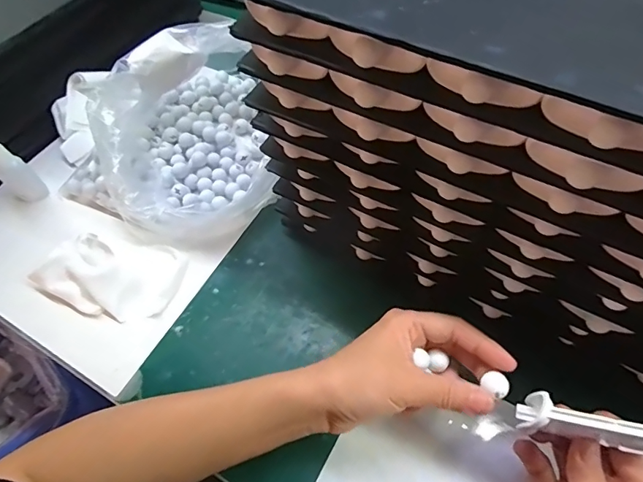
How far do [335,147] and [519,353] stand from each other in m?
0.236

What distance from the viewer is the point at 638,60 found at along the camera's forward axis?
19.2 cm

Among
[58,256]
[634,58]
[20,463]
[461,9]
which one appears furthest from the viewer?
[58,256]

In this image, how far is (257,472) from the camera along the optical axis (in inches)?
12.88

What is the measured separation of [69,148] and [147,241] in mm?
168

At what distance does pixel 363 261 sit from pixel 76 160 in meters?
0.349

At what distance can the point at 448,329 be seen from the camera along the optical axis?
30.1 centimetres

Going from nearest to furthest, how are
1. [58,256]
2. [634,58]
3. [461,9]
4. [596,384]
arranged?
[634,58] → [461,9] → [596,384] → [58,256]

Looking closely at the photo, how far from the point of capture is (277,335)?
38.9 centimetres

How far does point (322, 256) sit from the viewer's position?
0.428 metres

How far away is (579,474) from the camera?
264mm

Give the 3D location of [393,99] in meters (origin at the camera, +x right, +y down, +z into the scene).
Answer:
(0.041, -0.081, 0.255)

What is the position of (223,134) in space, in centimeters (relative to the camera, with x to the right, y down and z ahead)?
(-10.9, -11.9, 49.1)

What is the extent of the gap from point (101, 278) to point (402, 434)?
0.956 ft

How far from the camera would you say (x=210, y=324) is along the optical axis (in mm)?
396

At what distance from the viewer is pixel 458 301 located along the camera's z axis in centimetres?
39.2

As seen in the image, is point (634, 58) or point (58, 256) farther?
point (58, 256)

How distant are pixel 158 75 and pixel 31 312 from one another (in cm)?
28.3

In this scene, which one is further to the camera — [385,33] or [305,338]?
[305,338]

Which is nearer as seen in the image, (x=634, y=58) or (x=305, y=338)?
(x=634, y=58)

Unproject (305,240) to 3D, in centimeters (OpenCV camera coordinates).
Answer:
(-1.6, 0.0, 43.7)

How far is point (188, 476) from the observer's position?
30.6 cm

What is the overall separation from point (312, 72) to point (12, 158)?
34.0cm
